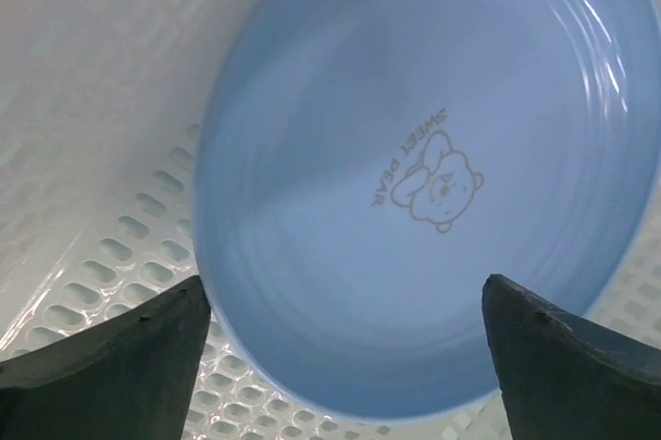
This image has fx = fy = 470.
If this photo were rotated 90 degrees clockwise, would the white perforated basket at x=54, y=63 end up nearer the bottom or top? top
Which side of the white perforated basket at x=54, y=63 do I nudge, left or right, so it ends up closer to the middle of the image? left
